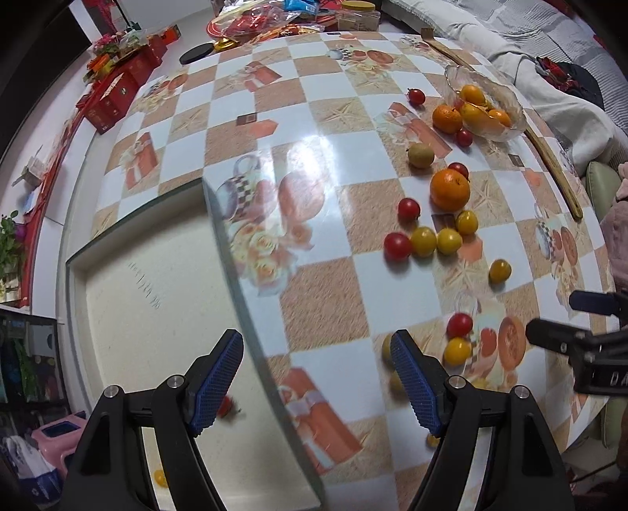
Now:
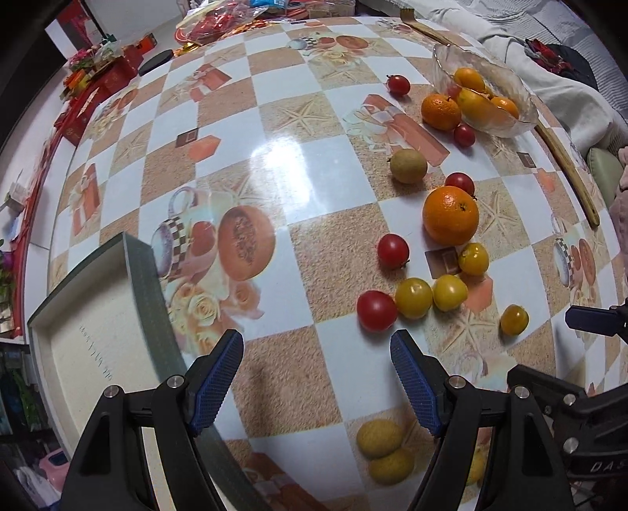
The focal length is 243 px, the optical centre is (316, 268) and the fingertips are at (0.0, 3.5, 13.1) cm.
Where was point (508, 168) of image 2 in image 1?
[499, 164]
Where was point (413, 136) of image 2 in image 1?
[425, 136]
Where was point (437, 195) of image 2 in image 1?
[440, 174]
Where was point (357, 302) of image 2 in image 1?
[384, 240]
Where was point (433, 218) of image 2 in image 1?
[436, 190]
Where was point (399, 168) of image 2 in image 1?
[414, 155]
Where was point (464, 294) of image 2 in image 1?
[459, 241]
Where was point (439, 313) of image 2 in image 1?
[441, 257]
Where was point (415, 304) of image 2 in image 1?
[425, 244]
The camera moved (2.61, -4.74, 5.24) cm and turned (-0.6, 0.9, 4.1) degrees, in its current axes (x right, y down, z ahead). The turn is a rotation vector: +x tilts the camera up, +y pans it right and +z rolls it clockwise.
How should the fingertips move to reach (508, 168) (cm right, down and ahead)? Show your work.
In image 1: (499, 164)
Lens distortion: too large to triangulate
Depth by eye ≈ 16.2 cm
Right of the camera ≈ 18.3 cm
Down from the camera ≈ -9.5 cm
From the fingertips = (right, down, depth) - fingertips = (18.3, -9.5, 16.2) - (0.0, 3.5, 13.1) = (18.3, -13.0, 3.1) cm
Is that point where the fingertips would close? no
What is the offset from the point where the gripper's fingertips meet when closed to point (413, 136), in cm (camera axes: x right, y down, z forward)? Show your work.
In image 1: (425, 136)
Lens distortion: too large to triangulate
Depth by eye ≈ 17.0 cm
Right of the camera ≈ 8.1 cm
Down from the camera ≈ -11.0 cm
From the fingertips = (right, down, depth) - fingertips = (8.1, -11.0, 17.0) - (0.0, 3.5, 13.1) = (8.1, -14.5, 3.9) cm
Is that point where the fingertips would close? no
